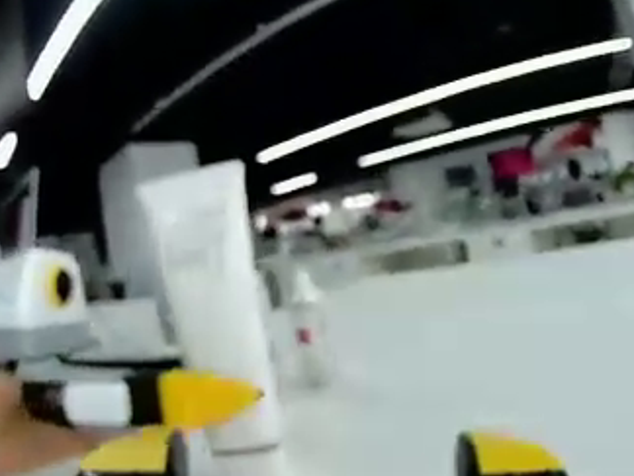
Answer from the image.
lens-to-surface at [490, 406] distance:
10.1 in
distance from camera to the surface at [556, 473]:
2.8 in
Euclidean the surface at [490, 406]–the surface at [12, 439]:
12.3 in
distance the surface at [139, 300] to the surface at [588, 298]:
84.3 in
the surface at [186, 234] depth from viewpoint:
8.6 in
